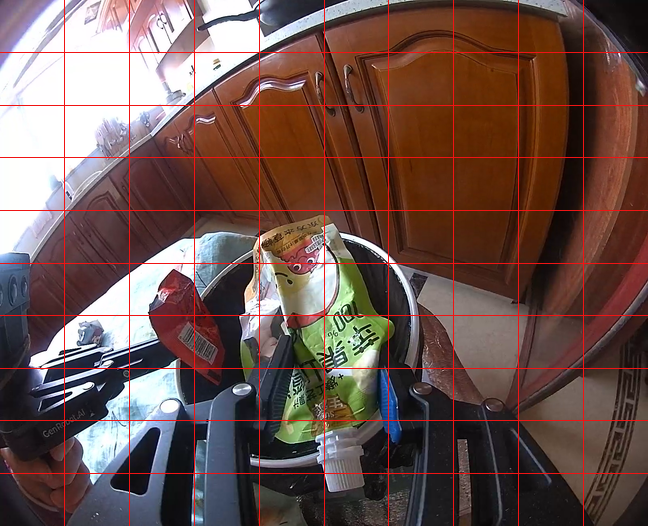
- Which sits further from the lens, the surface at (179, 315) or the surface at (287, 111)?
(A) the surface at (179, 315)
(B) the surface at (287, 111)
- (B)
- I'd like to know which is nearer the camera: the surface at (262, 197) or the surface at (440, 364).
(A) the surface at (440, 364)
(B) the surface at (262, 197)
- (A)
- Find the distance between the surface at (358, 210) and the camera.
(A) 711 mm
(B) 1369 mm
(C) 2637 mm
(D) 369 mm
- (A)
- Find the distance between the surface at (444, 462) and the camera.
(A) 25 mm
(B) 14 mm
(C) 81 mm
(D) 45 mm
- (D)
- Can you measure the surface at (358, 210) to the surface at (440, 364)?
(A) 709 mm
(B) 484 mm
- (B)
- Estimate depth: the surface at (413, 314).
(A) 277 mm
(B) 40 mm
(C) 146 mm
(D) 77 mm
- (C)
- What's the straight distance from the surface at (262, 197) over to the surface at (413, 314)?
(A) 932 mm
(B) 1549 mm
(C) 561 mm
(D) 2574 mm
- (A)
